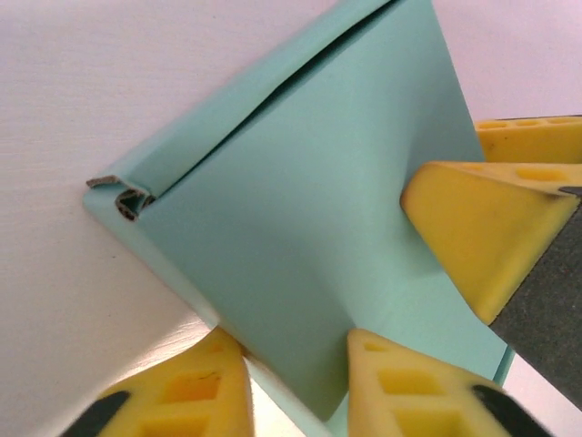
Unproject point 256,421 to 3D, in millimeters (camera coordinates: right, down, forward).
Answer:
(-6, 37, 66)

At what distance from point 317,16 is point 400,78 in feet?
0.15

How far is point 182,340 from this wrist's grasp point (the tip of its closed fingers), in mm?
35

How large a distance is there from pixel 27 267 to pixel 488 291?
0.352ft

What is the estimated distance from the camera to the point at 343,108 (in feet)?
0.29

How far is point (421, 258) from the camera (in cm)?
11.0

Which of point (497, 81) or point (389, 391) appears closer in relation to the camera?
point (389, 391)

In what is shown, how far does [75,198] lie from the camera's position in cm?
8.5

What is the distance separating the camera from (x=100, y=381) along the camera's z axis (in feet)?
0.30

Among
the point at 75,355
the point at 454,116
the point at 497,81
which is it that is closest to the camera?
the point at 75,355

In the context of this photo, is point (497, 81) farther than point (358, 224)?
Yes

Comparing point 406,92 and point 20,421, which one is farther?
point 406,92

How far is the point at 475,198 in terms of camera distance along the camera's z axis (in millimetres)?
87

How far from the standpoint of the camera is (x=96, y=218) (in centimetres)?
8.7

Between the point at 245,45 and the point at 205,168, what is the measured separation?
2.45 inches

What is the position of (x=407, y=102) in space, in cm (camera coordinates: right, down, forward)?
(3.5, -3.4, 10.3)

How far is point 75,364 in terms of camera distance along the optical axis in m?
0.09

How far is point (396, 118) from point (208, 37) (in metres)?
0.06

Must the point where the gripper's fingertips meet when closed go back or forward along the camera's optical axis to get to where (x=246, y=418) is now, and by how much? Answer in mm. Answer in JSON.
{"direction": "back", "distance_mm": 37}

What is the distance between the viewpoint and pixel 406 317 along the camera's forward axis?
0.11 meters

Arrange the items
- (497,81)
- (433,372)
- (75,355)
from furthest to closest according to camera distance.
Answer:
(497,81) → (75,355) → (433,372)

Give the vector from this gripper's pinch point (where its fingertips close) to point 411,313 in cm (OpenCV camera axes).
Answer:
(3.6, -0.5, 1.6)

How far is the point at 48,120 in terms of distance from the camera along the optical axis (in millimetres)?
81

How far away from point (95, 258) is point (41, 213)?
1.6 centimetres

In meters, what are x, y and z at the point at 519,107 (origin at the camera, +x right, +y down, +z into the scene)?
(0.154, -0.074, 0.235)

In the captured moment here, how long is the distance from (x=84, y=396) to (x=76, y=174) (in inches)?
2.20

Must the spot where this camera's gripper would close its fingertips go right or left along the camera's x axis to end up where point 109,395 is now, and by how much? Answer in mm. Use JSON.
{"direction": "left", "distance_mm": 34}
